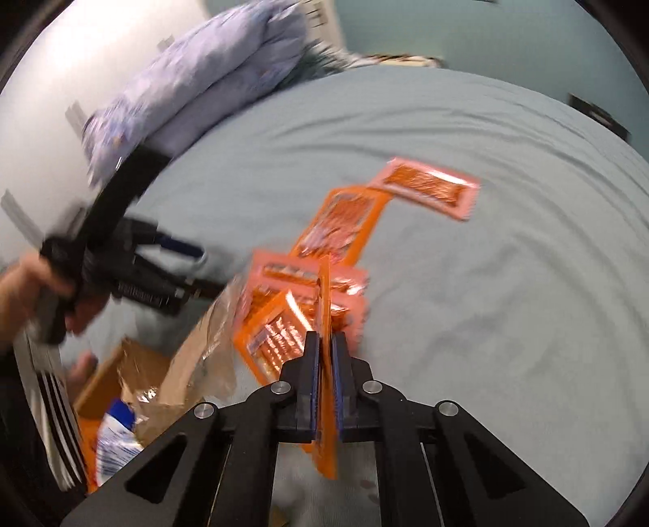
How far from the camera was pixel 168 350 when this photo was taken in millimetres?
230

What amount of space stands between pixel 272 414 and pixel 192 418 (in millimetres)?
26

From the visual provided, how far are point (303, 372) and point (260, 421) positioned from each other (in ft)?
0.099

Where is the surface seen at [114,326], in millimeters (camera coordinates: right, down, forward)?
(-301, 83, 274)

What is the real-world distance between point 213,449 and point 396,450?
0.052 m

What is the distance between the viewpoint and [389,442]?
0.178 ft

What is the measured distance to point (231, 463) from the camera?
0.152ft

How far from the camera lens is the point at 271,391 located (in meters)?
0.078

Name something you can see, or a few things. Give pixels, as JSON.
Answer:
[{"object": "orange snack packet", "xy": [325, 308]}, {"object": "bed", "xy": [487, 284]}]

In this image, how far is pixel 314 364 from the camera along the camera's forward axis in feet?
0.318

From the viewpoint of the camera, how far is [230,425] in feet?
0.218

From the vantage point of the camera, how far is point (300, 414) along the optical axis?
0.072 metres

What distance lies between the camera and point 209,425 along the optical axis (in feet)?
0.198

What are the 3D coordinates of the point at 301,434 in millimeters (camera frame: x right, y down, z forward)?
(-6, 51, 67)
